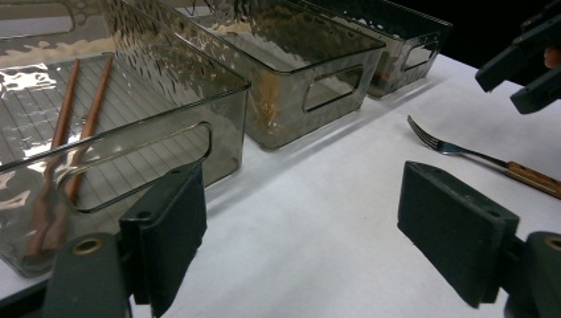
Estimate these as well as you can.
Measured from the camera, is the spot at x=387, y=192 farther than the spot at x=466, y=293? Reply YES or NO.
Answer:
YES
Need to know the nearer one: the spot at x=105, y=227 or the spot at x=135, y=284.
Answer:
spot at x=135, y=284
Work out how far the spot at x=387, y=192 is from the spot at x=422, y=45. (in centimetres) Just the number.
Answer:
22.8
